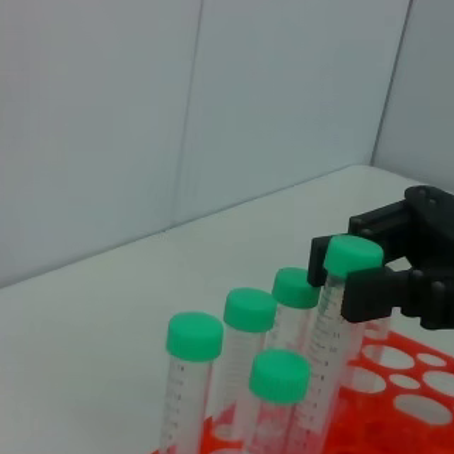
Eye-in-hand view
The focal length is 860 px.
(1) What would you say the width of the green cap seen at (279, 381) is, in cm? Return JSON.
Solution: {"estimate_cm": 1.9}
(2) Please report the distance between the lens and the test tube seen at (194, 331). Give it in cm. Return JSON.
Solution: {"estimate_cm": 30.7}
